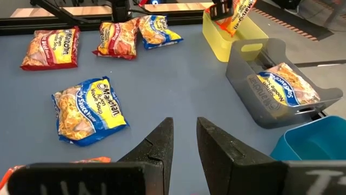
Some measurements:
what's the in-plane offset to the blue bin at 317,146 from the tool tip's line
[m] Right 0.256 m, down 0.143 m.
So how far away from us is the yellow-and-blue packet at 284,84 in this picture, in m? 0.354 m.
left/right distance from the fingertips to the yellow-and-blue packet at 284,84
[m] Right 0.217 m.
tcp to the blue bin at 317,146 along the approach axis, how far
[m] 0.172 m.
